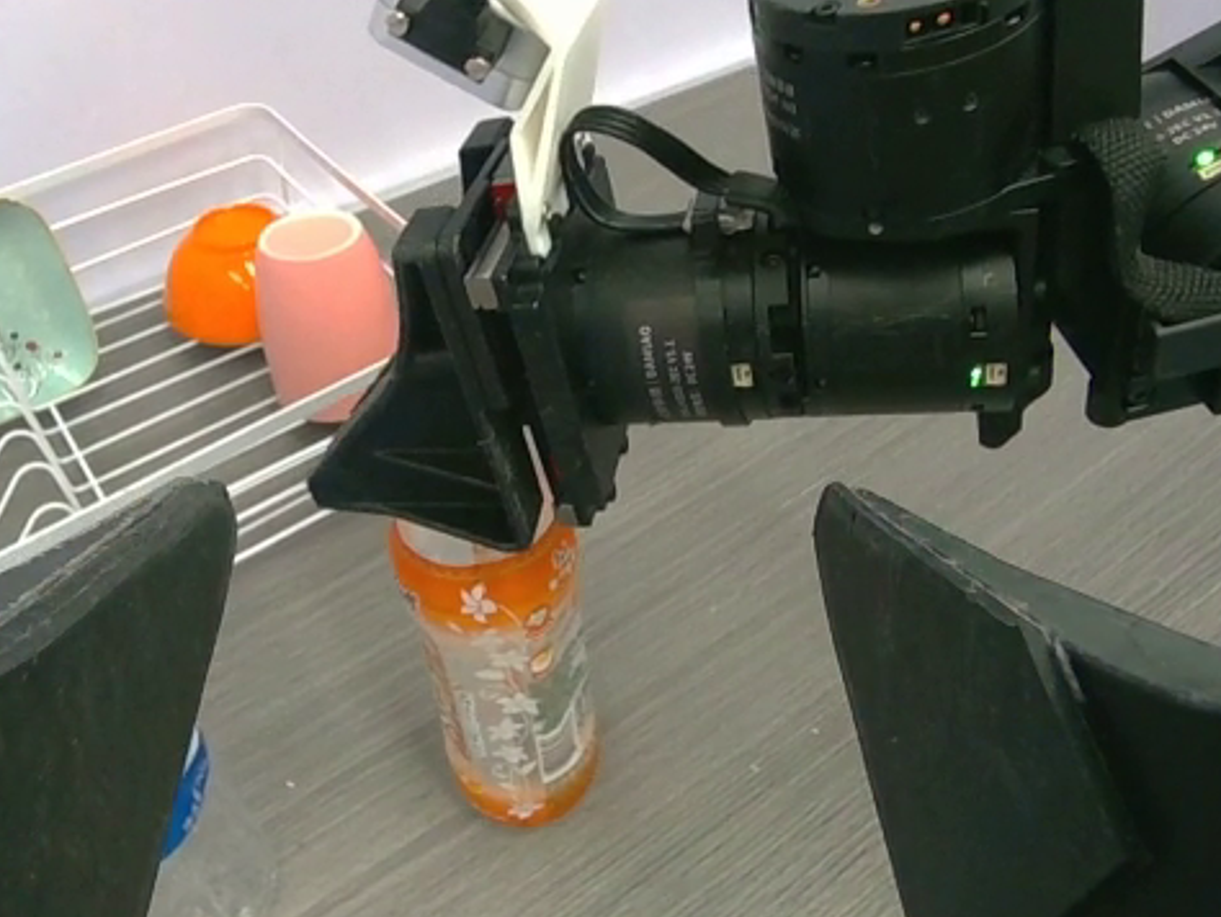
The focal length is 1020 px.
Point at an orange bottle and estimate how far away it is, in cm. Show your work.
Pixel: (493, 645)
Edge pixels: (434, 677), (585, 659)
Size in pixels = sqrt((585 - 434)**2 + (677 - 659)**2) = 152 px
Actual size ~ 5.6 cm
Distance = focal length * actual size / size in pixels = 1020 * 5.6 / 152 = 37.6 cm
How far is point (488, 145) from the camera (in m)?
0.276
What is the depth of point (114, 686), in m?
0.108
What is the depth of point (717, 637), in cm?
50.1
